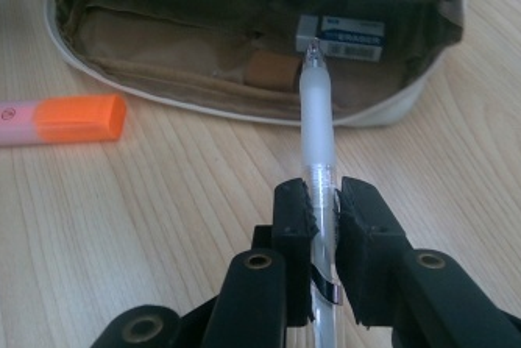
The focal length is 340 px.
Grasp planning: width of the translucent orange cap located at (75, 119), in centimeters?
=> It measures about 2.2 centimeters.
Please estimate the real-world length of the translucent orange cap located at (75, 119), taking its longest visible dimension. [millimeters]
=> My estimate is 44 millimeters.
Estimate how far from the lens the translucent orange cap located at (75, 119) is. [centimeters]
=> Its depth is about 16.9 centimeters.
